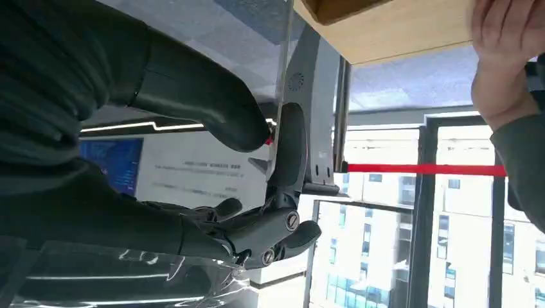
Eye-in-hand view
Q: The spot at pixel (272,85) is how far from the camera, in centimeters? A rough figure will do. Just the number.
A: 287
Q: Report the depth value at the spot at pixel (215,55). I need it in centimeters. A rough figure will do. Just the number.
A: 234
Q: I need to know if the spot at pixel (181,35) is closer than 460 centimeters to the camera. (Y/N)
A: Y
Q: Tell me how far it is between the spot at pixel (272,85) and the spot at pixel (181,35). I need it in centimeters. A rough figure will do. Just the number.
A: 108
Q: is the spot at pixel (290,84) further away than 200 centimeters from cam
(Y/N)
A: N
